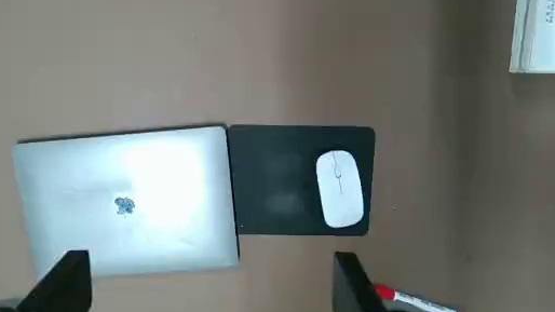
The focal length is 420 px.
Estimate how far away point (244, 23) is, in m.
0.567
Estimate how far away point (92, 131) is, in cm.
59.3
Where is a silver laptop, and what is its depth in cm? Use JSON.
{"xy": [143, 200], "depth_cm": 59.9}
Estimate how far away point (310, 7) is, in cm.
56.2
